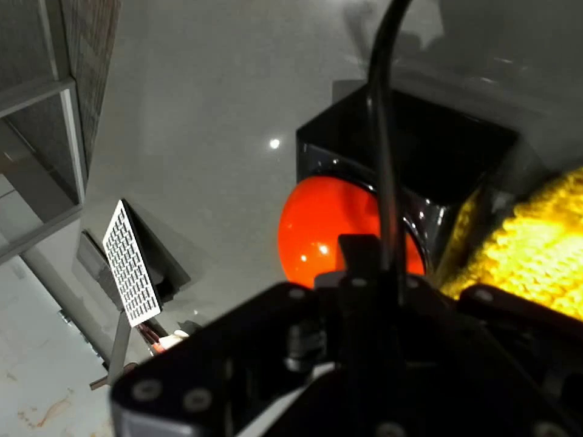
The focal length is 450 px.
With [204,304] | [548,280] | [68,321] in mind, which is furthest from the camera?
[68,321]

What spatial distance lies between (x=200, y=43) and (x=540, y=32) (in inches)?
10.29

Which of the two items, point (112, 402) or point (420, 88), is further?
point (420, 88)

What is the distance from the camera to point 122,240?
813 millimetres

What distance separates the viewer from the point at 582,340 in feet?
0.340

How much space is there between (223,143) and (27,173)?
414.2cm

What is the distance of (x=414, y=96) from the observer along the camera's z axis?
0.270 meters

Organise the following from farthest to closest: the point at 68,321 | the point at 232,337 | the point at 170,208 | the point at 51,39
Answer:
the point at 68,321, the point at 51,39, the point at 170,208, the point at 232,337

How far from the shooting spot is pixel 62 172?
3879 millimetres

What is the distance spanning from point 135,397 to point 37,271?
4.185 m

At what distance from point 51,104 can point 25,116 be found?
764mm

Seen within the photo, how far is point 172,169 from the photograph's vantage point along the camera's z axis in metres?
0.552

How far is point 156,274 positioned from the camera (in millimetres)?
855

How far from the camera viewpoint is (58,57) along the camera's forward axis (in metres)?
2.605

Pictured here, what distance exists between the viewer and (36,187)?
3878 millimetres

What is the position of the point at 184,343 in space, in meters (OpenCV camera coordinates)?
(-0.024, 0.028, 0.099)

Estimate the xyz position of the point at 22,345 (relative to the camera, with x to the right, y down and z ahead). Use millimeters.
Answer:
(-2091, 984, 3412)

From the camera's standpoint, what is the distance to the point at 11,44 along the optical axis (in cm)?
287.5

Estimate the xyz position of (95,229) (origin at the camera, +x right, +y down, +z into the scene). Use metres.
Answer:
(-0.439, 0.024, 0.987)

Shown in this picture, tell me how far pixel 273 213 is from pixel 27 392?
3.711 meters

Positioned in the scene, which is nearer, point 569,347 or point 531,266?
point 569,347

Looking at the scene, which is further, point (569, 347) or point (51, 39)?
point (51, 39)

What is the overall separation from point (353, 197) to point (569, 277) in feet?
0.380
